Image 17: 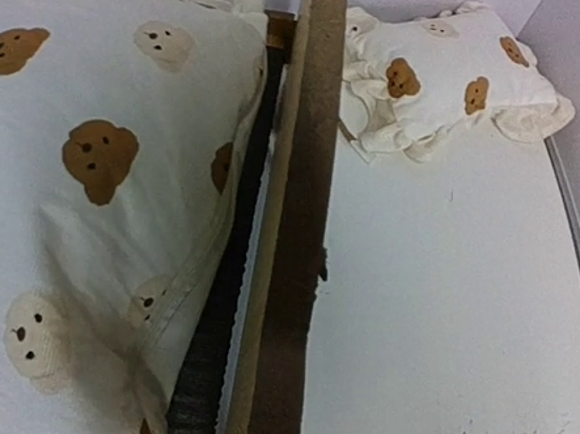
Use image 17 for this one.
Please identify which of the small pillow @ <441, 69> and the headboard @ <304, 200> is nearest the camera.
The headboard.
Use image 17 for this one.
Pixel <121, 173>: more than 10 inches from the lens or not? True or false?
False.
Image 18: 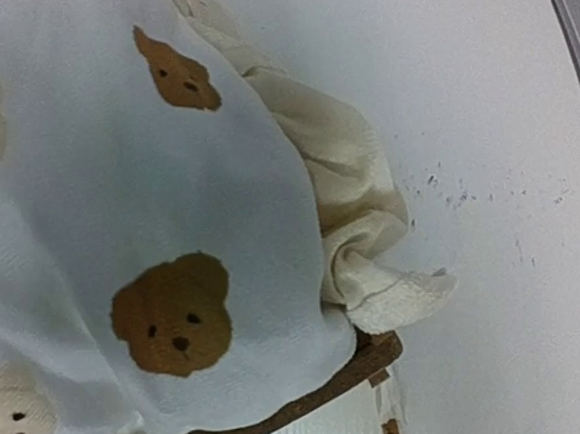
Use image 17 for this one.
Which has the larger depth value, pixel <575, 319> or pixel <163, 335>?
Pixel <575, 319>.
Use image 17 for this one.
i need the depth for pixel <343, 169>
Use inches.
Approx. 15.7 inches.
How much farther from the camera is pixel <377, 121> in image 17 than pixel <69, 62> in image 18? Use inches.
11.6 inches.
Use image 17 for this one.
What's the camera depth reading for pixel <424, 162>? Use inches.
Approx. 16.3 inches.
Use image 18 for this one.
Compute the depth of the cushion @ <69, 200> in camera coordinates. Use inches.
Approx. 4.1 inches.
